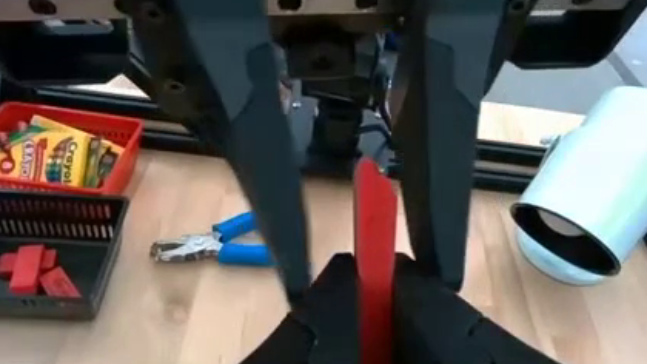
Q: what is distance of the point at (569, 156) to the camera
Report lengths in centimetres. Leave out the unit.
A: 45.5
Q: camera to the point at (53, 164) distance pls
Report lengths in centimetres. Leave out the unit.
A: 49.1
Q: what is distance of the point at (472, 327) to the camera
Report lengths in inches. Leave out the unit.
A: 2.8
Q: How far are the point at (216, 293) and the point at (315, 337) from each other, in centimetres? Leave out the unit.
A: 41.3
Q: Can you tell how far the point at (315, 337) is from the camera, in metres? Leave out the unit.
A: 0.068
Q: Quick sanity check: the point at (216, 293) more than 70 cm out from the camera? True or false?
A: false
